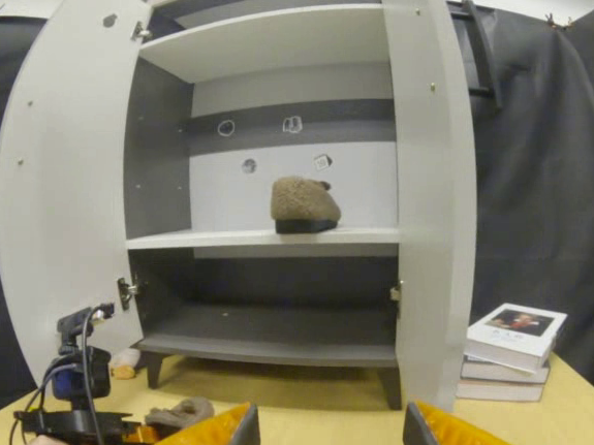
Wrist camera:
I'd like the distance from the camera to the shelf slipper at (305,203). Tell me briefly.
About 431 mm.
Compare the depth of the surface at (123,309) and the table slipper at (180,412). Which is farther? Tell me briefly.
The surface at (123,309).
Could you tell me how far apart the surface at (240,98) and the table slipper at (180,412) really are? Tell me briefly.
The distance is about 764 mm.
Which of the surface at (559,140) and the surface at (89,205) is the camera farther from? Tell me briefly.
The surface at (559,140) is deeper.
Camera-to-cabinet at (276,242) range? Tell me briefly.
Its depth is about 463 mm.
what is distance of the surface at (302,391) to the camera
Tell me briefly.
Roughly 513 mm.
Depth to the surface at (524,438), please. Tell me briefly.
Somewhere near 296 mm.
